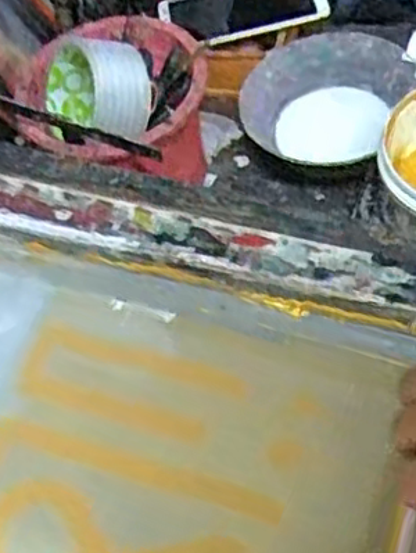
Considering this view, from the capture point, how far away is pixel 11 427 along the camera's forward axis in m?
0.47

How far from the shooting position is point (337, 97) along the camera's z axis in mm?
742

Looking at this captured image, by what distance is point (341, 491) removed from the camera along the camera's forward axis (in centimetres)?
42.2

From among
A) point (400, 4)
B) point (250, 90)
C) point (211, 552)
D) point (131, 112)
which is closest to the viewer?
point (211, 552)

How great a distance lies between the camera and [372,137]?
0.73m

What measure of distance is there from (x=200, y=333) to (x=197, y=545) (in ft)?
0.41

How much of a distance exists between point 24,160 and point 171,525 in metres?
0.29

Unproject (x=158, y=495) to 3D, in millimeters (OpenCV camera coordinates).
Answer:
(-26, 116, 439)

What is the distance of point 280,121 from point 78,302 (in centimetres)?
30.7

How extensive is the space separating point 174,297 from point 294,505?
14.9 cm

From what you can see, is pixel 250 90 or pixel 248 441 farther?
pixel 250 90

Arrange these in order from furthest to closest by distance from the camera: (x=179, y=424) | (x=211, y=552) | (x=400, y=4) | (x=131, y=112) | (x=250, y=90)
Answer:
(x=400, y=4) → (x=250, y=90) → (x=131, y=112) → (x=179, y=424) → (x=211, y=552)

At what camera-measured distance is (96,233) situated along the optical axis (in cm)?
50.7

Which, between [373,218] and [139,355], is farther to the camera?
[373,218]

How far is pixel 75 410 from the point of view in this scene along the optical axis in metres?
0.47

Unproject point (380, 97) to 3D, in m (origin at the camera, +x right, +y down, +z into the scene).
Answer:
(0.157, -0.162, 0.742)

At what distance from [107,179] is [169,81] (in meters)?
0.14

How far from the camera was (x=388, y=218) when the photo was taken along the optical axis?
689 millimetres

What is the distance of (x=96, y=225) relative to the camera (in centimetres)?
51.0

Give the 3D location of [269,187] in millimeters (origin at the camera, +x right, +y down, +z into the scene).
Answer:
(56, -80, 741)

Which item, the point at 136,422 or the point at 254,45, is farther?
the point at 254,45

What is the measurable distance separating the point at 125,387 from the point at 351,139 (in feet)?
1.19

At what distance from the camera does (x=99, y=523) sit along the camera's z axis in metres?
0.43
